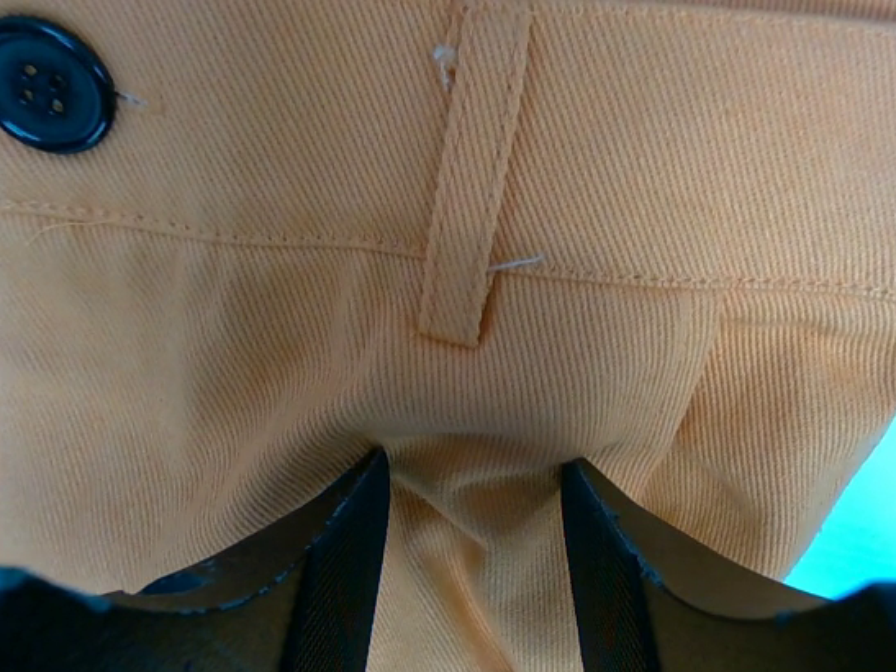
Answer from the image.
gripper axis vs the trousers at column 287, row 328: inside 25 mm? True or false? False
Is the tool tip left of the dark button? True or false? False
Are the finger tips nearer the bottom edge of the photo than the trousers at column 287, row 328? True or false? True
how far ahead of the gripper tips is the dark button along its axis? Roughly 35 mm
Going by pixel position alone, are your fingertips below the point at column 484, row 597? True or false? False
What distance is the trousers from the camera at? Roughly 136 mm
